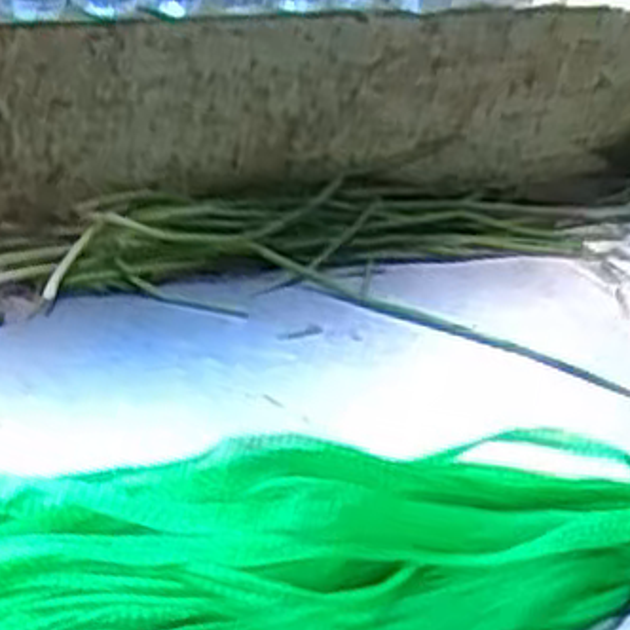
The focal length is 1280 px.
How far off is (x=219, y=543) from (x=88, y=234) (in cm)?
49.6

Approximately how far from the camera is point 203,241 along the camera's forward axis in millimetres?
1273

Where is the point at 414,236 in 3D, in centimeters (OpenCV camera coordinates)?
(10.4, -8.3, 138.1)

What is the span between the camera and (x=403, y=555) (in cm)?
82.6

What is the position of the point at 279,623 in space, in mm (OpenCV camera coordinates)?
(-20, 180, 743)

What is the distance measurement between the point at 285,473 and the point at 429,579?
0.378ft

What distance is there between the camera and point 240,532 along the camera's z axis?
2.605 feet

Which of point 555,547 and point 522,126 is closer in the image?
point 555,547

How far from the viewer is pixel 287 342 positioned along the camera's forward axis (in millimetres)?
1162

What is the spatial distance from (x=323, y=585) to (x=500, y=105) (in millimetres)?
879

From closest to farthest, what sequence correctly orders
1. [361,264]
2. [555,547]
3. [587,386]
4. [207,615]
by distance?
[207,615], [555,547], [587,386], [361,264]

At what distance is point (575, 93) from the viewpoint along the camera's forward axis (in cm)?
157.1

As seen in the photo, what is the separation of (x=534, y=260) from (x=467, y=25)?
0.906ft

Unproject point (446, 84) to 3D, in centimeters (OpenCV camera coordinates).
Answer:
(14.4, -25.3, 144.3)

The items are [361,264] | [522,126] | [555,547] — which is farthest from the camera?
[522,126]

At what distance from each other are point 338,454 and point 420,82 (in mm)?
653

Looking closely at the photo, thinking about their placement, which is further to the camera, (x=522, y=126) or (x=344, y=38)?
(x=522, y=126)

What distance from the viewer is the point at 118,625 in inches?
28.98

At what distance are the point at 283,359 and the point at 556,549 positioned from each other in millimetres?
348

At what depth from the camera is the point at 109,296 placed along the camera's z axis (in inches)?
46.18

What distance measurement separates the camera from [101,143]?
1.274 m

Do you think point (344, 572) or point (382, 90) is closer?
point (344, 572)

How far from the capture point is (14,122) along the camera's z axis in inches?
47.24
